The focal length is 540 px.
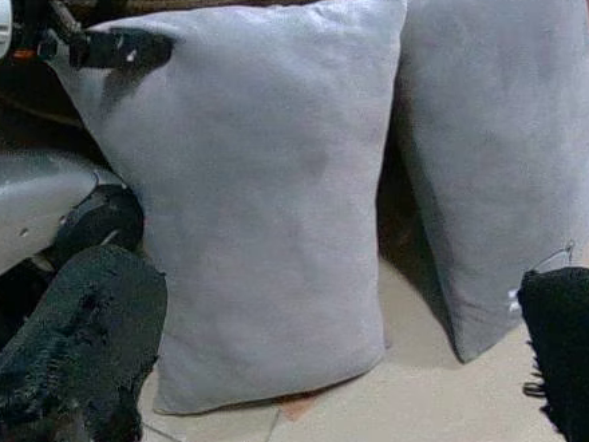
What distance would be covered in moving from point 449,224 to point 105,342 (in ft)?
1.633

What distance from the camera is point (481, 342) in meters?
0.615

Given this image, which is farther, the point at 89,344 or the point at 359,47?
the point at 359,47

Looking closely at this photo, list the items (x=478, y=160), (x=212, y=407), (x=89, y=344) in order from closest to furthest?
(x=89, y=344)
(x=478, y=160)
(x=212, y=407)

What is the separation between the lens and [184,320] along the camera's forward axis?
52.9 cm

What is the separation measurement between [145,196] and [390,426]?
365 millimetres

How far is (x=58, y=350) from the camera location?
69 mm

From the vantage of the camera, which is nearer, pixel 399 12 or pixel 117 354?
pixel 117 354

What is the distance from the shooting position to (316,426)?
602mm

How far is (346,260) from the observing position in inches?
20.20

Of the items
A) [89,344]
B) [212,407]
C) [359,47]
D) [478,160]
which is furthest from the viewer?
[212,407]

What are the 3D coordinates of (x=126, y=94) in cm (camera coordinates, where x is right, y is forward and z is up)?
(-12.1, 39.6, 9.0)

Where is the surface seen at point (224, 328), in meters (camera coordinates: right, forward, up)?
(-0.068, 0.530, -0.105)

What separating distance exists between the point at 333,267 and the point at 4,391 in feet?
1.485

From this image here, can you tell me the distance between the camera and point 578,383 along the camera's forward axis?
3.28 inches

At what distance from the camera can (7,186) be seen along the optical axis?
365 millimetres

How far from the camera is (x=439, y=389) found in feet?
2.014

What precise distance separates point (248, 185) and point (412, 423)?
0.342m

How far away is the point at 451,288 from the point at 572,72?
242 millimetres

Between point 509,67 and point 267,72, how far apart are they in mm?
220

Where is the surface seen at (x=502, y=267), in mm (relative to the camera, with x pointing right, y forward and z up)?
(213, 556, -48)

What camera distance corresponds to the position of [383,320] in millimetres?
661

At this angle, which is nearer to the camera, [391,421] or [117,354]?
[117,354]
